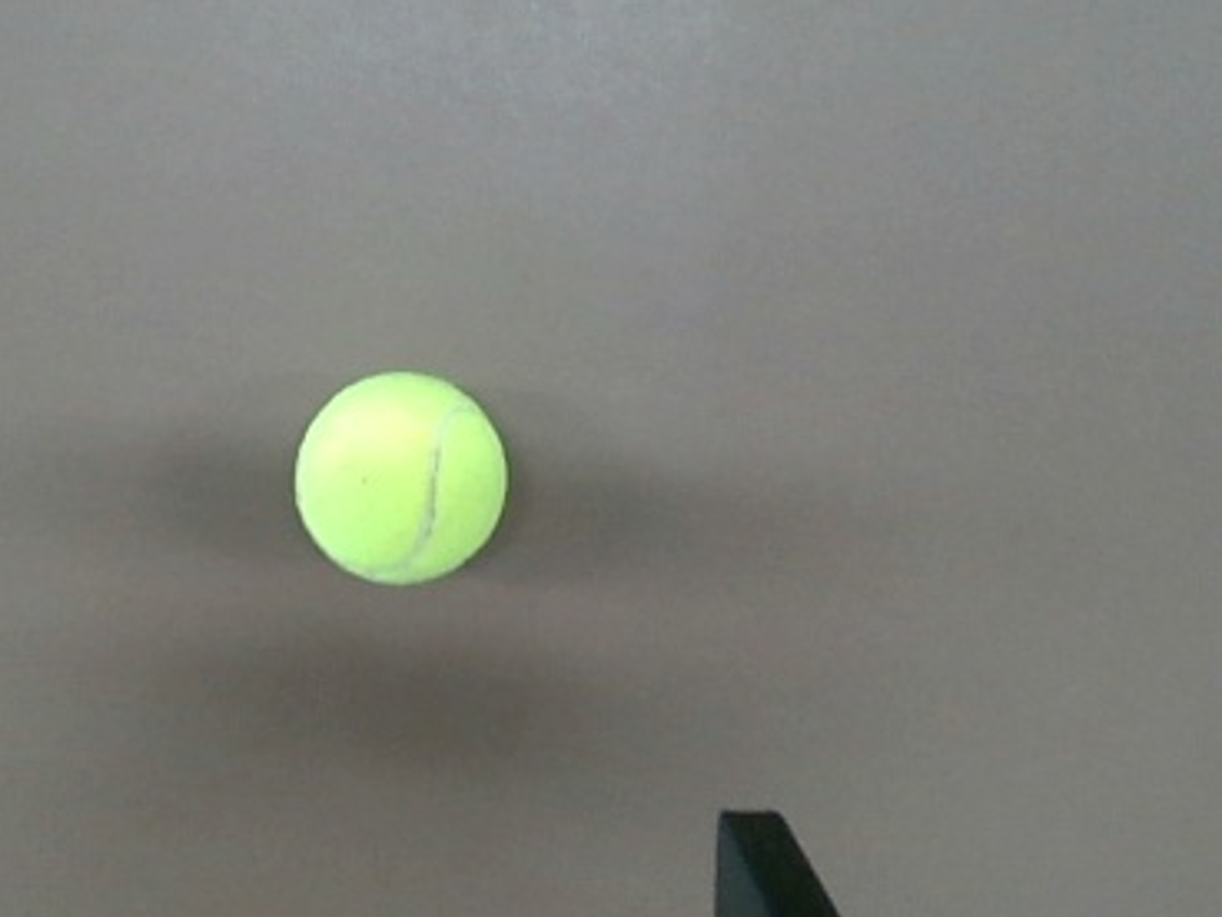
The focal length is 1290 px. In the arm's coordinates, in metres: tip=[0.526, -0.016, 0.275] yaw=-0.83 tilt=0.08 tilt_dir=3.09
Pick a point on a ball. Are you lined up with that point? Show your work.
Ball: pixel (403, 476)
Going straight down, the gripper lands at: (429, 449)
Gap right in the picture: about -0.008 m
Gap up in the picture: about -0.007 m
Picture right, in the arm's axes = (cos(yaw), sin(yaw)) = (cos(-0.83), sin(-0.83)) = (0.675, -0.738)
Picture up, in the arm's axes = (-sin(yaw), cos(yaw)) = (0.738, 0.675)
Move = gap right * picture right + gap up * picture up = -0.008 * (0.675, -0.738) + (-0.007) * (0.738, 0.675) = (-0.011, 0.001) m
Target = tip + move = (0.526, -0.016) + (-0.011, 0.001) = (0.515, -0.015) m
Distance to move = sqrt((-0.011)^2 + 0.001^2) = 0.011 m
Lined up (within 0.02 m)? 0.011 < 0.02, so yes
